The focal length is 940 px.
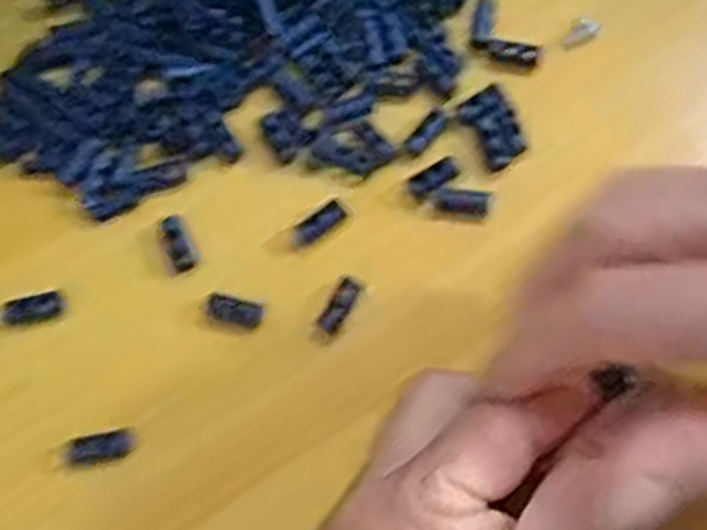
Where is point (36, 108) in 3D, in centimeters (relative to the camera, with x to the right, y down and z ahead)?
(-10.9, -5.5, 33.8)

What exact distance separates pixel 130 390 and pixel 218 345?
0.03 meters

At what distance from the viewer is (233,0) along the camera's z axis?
33.2cm

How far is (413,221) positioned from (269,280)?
0.05 meters

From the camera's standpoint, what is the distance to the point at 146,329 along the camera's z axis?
0.31 meters

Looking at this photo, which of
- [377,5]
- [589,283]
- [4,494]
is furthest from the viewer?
[377,5]

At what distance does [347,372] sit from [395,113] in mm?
88

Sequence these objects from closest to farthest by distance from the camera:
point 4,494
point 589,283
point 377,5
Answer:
point 589,283, point 4,494, point 377,5

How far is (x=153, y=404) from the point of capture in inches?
11.97

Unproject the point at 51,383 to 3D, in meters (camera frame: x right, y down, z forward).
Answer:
(-0.092, 0.036, 0.305)

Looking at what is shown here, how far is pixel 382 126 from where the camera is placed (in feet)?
1.04

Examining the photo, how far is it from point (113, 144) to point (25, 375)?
0.264ft

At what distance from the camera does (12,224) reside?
32.4cm

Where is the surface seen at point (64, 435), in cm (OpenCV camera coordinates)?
(-8.6, 5.1, 29.9)

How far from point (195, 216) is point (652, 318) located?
0.17 metres

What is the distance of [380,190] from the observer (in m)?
0.31

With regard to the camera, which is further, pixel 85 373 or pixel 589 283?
pixel 85 373

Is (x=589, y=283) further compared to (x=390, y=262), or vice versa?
(x=390, y=262)

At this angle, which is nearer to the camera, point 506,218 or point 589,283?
point 589,283

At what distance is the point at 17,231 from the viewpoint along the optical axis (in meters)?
0.32

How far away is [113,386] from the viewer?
0.31m

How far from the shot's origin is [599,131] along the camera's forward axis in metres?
0.31
